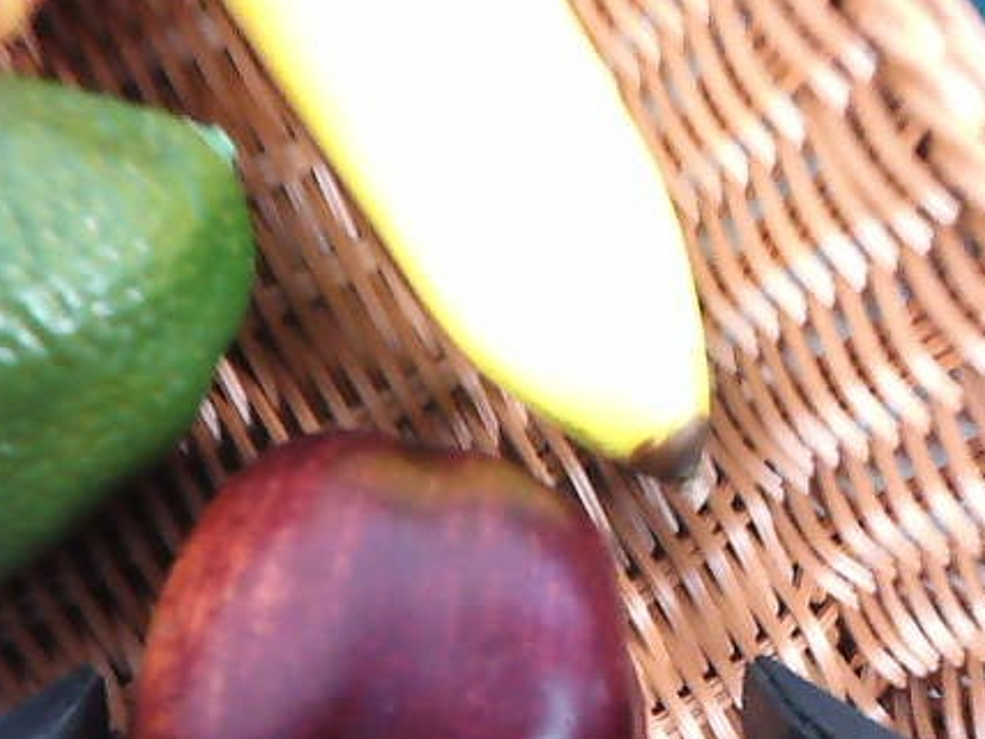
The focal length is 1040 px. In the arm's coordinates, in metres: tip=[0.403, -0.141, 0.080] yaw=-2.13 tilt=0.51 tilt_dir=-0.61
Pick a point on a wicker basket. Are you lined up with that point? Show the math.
Wicker basket: pixel (919, 417)
Where the gripper would land: (437, 692)
Offset right in the picture ≈ 0.065 m
Offset up in the picture ≈ 0.034 m
Picture right, in the arm's axes = (cos(yaw), sin(yaw)) = (cos(-2.13), sin(-2.13)) = (-0.531, -0.848)
Picture up, in the arm's axes = (-sin(yaw), cos(yaw)) = (0.848, -0.531)
Move = offset right · picture right + offset up · picture up = 0.065 · (-0.531, -0.848) + 0.034 · (0.848, -0.531) = (-0.006, -0.073) m
Target = tip + move = (0.403, -0.141) + (-0.006, -0.073) = (0.397, -0.214) m
Distance to move = √((-0.006)² + (-0.073)²) = 0.073 m
Lined up (within 0.02 m)? 0.073 ≥ 0.02, so no
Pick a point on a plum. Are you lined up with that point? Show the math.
Plum: pixel (390, 705)
Where the gripper would land: (437, 692)
Offset right in the picture ≈ -0.006 m
Offset up in the picture ≈ 0.000 m
Picture right, in the arm's axes = (cos(yaw), sin(yaw)) = (cos(-2.13), sin(-2.13)) = (-0.531, -0.848)
Picture up, in the arm's axes = (-sin(yaw), cos(yaw)) = (0.848, -0.531)
Move = offset right · picture right + offset up · picture up = -0.006 · (-0.531, -0.848) + 0.000 · (0.848, -0.531) = (0.003, 0.005) m
Target = tip + move = (0.403, -0.141) + (0.003, 0.005) = (0.406, -0.136) m
Distance to move = √(0.003² + 0.005²) = 0.006 m
Lined up (within 0.02 m)? 0.006 < 0.02, so yes
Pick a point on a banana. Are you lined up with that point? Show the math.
Banana: pixel (459, 164)
Where the gripper would land: (437, 692)
Offset right in the picture ≈ 0.003 m
Offset up in the picture ≈ 0.065 m
Picture right, in the arm's axes = (cos(yaw), sin(yaw)) = (cos(-2.13), sin(-2.13)) = (-0.531, -0.848)
Picture up, in the arm's axes = (-sin(yaw), cos(yaw)) = (0.848, -0.531)
Move = offset right · picture right + offset up · picture up = 0.003 · (-0.531, -0.848) + 0.065 · (0.848, -0.531) = (0.054, -0.037) m
Target = tip + move = (0.403, -0.141) + (0.054, -0.037) = (0.457, -0.178) m
Distance to move = √(0.054² + (-0.037)²) = 0.065 m
Lined up (within 0.02 m)? 0.065 ≥ 0.02, so no
